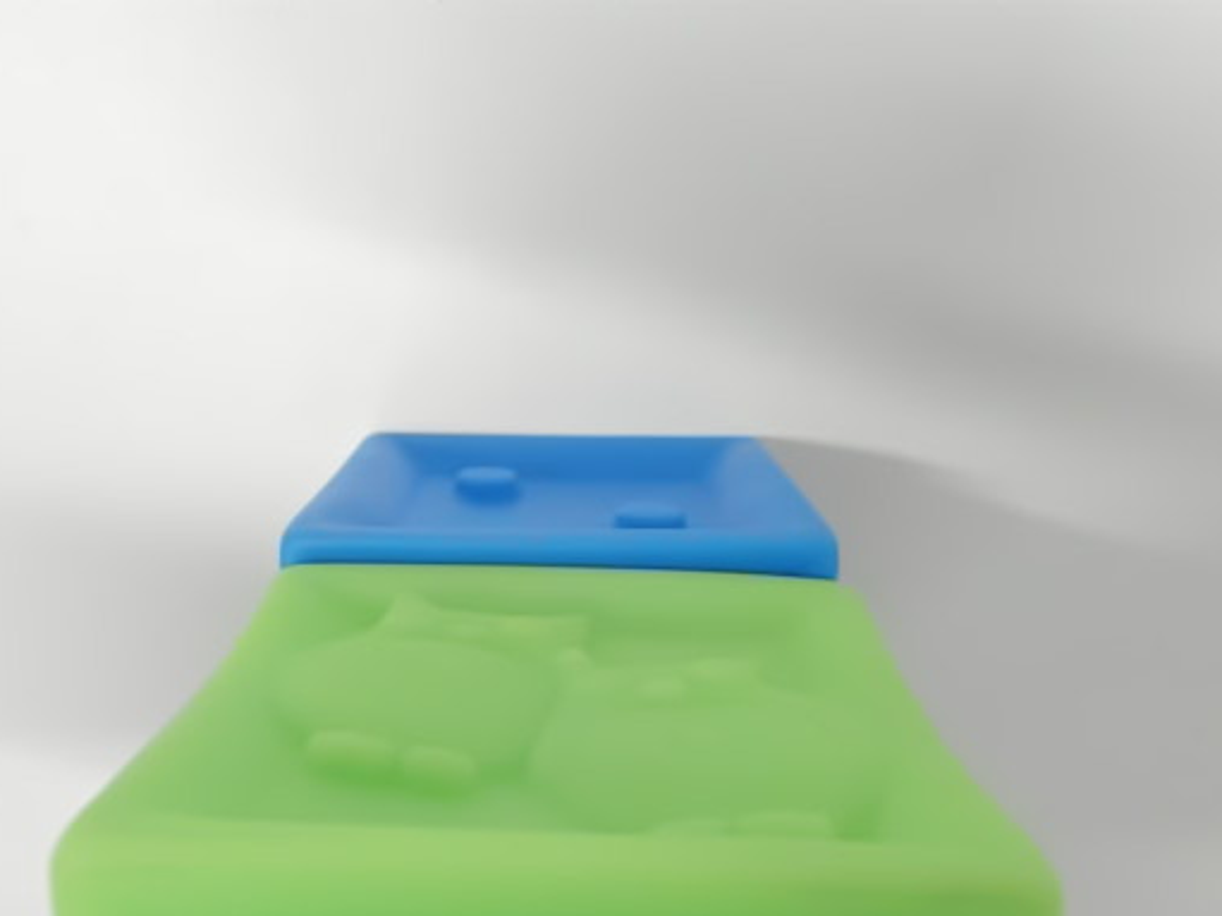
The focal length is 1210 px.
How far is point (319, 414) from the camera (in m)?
0.163
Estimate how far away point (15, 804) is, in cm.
18.0
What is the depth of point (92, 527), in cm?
16.8
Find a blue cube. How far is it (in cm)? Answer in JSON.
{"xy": [474, 501], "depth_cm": 13.6}
